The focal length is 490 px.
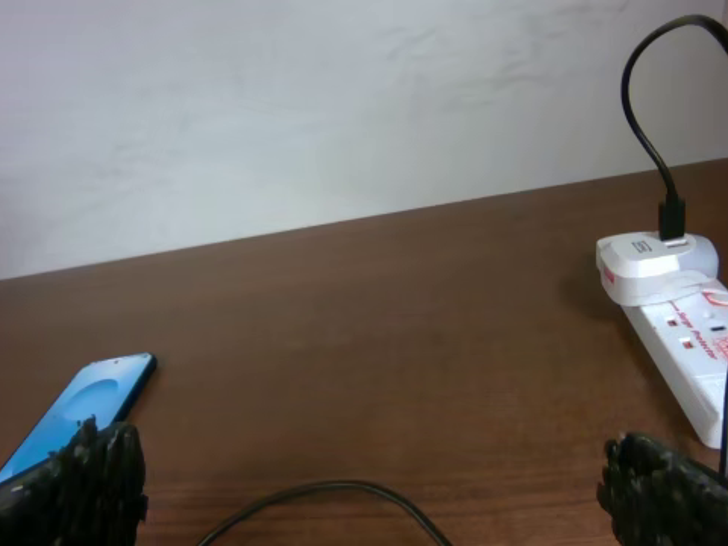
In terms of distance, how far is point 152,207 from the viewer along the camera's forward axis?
64.8cm

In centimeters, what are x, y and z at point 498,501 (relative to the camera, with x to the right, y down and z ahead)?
(7.3, 12.3, 26.3)

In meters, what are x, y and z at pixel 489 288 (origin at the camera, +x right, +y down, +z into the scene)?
(0.113, 0.014, 0.439)

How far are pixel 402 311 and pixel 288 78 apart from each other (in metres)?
0.302

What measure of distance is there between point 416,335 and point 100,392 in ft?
0.870

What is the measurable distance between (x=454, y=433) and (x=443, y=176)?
1.204 ft

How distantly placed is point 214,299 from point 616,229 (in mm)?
419

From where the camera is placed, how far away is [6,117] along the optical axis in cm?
59.9

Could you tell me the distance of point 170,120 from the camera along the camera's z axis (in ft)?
1.926

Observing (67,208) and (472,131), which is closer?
(472,131)

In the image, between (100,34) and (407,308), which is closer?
(407,308)

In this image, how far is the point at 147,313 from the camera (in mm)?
541

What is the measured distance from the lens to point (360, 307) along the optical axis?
0.458 metres

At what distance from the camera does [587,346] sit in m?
0.348

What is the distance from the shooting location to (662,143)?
56.2cm

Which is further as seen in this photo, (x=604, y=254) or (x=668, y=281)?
(x=604, y=254)

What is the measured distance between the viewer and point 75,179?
635mm

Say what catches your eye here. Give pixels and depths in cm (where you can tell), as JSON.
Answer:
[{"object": "pale wall", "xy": [281, 105], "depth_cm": 57.0}, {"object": "white adapter", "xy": [655, 261], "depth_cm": 32.0}, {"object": "cable", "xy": [355, 486]}]
